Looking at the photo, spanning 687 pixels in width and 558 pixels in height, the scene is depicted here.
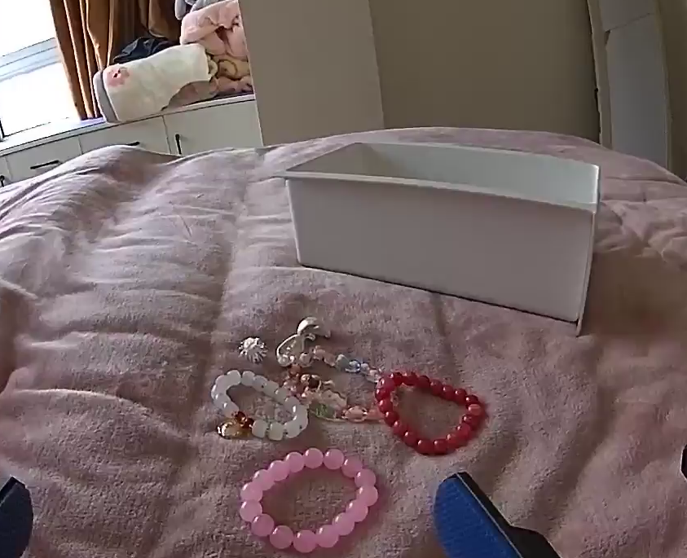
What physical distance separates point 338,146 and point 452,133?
24.6cm

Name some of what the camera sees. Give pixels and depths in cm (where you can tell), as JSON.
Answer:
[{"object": "red bead bracelet", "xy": [428, 413]}, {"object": "pink bead bracelet", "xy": [310, 500]}, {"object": "white bead bracelet", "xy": [260, 406]}, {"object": "empty white box", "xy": [446, 235], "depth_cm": 41.0}]

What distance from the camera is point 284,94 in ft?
4.730

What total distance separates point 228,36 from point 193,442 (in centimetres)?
178.2

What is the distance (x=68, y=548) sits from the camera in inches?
7.76

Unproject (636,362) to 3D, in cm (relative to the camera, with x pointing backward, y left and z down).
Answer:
(-33.4, -22.9, 5.4)

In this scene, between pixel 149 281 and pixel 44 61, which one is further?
pixel 44 61

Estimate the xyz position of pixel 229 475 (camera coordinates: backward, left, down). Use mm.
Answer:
(-261, 62, 110)

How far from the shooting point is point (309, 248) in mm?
495

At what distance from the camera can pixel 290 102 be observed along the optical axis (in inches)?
57.27

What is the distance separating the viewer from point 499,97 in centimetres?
158.0

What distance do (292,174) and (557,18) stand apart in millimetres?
1553

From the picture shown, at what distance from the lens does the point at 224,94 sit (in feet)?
5.854

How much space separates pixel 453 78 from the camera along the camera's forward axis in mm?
1540

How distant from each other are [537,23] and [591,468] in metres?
1.666

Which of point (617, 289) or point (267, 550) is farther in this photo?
point (617, 289)

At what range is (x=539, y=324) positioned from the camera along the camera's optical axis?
15.11 inches

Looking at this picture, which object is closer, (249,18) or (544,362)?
(544,362)
